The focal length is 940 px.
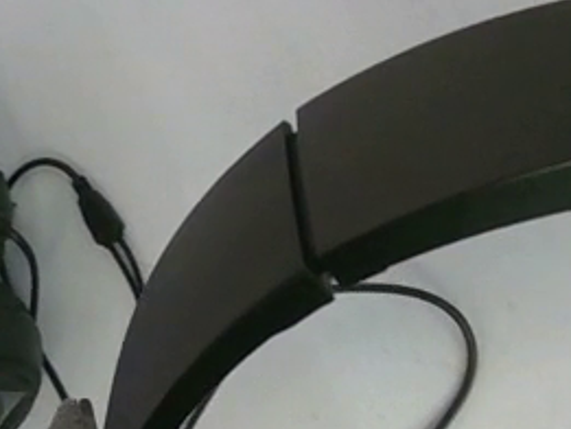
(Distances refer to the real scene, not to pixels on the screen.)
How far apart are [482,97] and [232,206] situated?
0.028m

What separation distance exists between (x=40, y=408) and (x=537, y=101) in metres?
0.384

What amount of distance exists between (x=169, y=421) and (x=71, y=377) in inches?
13.66

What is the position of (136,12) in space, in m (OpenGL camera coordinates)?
(-0.070, 0.093, -0.439)

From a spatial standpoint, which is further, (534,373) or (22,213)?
(22,213)

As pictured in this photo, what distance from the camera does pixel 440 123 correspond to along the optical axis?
0.092 m

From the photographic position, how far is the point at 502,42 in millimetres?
98

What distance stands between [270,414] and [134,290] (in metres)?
0.084

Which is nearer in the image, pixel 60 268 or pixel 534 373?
pixel 534 373

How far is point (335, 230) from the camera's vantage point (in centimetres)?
8.9

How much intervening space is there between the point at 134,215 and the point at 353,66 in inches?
4.56

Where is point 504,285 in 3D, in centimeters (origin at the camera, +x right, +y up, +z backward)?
(8.1, -2.8, -37.3)

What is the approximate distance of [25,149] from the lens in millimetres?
452

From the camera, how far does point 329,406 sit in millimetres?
389

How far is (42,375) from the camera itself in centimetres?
40.3

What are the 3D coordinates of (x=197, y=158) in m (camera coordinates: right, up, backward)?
(-0.040, 0.024, -0.421)

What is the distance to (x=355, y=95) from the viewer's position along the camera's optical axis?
10.1 cm

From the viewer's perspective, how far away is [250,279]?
0.305ft

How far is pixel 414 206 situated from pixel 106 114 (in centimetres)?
36.8

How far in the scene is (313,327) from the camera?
395 millimetres
